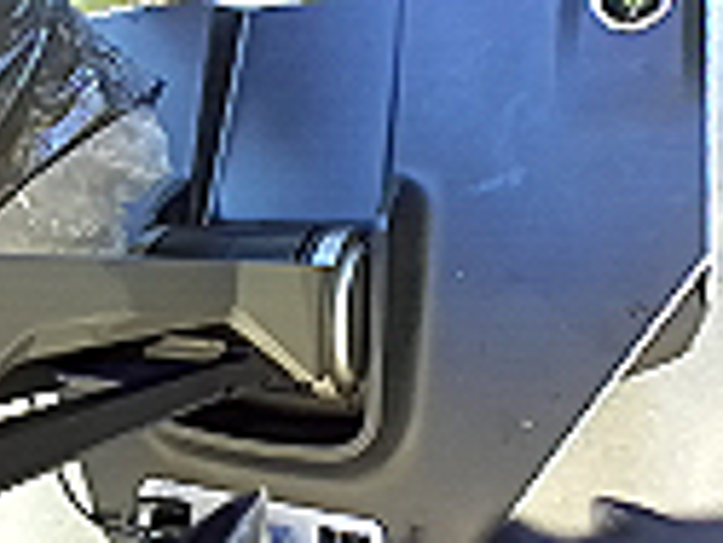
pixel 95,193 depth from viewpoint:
33cm
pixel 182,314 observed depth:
22cm
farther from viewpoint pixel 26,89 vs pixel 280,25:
Pixel 280,25
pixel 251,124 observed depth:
51cm
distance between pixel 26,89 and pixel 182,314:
15cm
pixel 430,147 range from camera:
41cm
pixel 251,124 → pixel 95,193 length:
21cm
